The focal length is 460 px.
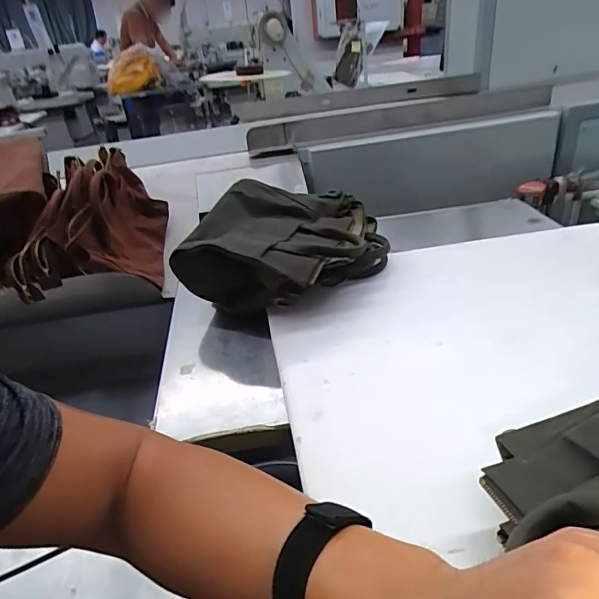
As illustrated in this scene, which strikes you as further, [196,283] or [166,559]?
[196,283]

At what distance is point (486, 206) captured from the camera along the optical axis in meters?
0.885

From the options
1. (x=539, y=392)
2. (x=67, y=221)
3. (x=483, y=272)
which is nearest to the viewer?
(x=539, y=392)

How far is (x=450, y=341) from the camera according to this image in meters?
0.527

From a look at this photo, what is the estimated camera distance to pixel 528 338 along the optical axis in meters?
0.519

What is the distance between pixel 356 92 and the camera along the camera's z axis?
1.544 meters

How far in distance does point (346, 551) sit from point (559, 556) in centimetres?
10.6

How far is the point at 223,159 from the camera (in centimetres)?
114.9

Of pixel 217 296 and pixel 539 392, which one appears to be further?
pixel 217 296

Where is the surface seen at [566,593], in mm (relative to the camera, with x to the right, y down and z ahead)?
(84, 93, 145)

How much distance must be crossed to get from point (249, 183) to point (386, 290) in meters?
0.283

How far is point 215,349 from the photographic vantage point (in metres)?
0.593

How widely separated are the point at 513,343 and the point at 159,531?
0.412 meters

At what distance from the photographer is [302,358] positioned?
1.750ft

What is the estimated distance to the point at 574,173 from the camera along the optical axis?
1.096m

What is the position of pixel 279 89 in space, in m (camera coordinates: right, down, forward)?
(-0.079, -0.814, 1.769)

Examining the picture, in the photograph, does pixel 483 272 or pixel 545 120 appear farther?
pixel 545 120

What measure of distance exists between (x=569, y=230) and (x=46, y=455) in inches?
30.44

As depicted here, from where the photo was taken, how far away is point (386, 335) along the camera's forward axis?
55.7 cm

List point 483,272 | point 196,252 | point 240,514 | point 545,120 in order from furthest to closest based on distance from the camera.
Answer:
point 545,120, point 483,272, point 196,252, point 240,514

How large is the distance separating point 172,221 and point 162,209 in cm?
5.2

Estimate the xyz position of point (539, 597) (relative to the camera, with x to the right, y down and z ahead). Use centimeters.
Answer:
(7.8, 9.7, 14.9)

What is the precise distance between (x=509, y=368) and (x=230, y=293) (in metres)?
0.346
